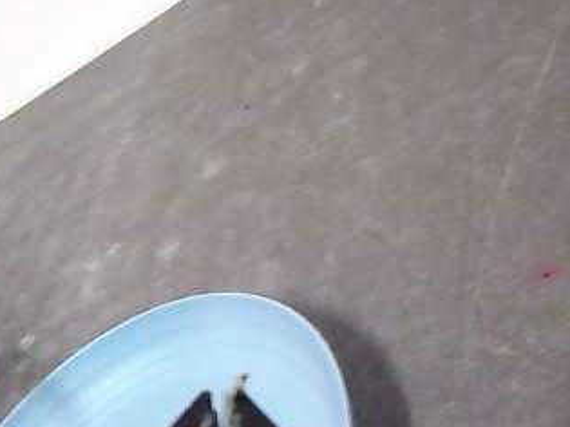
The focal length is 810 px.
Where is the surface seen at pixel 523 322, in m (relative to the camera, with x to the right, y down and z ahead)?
(0.077, 0.036, 0.269)

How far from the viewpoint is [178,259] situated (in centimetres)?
42.3

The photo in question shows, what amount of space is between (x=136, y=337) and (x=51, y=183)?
0.975 ft

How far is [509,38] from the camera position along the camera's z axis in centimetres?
39.3

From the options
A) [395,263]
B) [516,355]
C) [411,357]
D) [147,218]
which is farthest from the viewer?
[147,218]

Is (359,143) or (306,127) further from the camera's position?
(306,127)

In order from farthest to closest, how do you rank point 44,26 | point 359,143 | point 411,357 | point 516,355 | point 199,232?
point 44,26 → point 199,232 → point 359,143 → point 411,357 → point 516,355

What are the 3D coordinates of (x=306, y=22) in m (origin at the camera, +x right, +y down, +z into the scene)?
(0.014, -0.126, 0.550)

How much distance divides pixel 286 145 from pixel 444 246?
0.491ft

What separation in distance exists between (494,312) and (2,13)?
0.648 metres

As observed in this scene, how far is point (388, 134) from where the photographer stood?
39.4 cm

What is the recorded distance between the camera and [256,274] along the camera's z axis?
374 mm

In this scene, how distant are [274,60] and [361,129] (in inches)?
5.72

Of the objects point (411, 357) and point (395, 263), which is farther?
point (395, 263)

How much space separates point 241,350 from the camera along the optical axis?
1.058ft

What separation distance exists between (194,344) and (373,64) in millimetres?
199

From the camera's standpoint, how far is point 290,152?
43.6cm

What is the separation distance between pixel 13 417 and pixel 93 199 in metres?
0.218

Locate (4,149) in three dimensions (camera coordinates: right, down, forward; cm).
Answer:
(-26.3, -6.1, 75.2)

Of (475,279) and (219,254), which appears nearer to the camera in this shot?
(475,279)

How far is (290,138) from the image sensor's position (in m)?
0.448

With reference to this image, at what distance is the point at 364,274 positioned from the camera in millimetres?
330

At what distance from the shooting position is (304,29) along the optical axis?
0.544m
